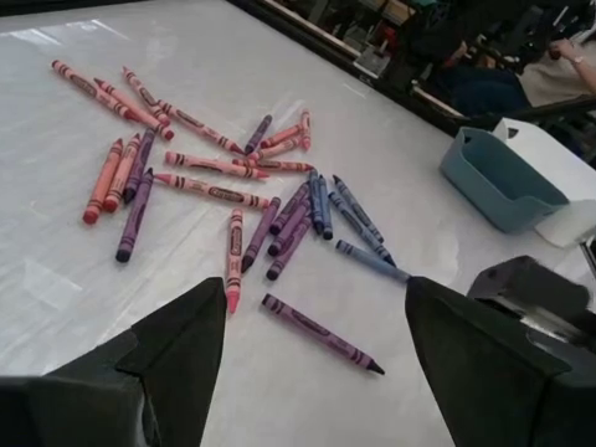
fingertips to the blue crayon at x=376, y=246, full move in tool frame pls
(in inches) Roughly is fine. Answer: right: 3 inches / down: 3 inches / forward: 8 inches
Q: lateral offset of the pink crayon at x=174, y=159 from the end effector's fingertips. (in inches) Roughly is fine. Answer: left: 3 inches
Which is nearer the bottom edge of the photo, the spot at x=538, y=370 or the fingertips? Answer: the spot at x=538, y=370
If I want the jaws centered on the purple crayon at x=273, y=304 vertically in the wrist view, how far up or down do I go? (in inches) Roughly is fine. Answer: down: 3 inches
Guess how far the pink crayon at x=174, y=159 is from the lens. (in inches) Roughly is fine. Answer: about 12 inches
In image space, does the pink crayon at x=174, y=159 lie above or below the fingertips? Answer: above
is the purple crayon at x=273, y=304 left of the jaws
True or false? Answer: true
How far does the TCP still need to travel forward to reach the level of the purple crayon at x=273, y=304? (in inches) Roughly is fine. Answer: about 4 inches
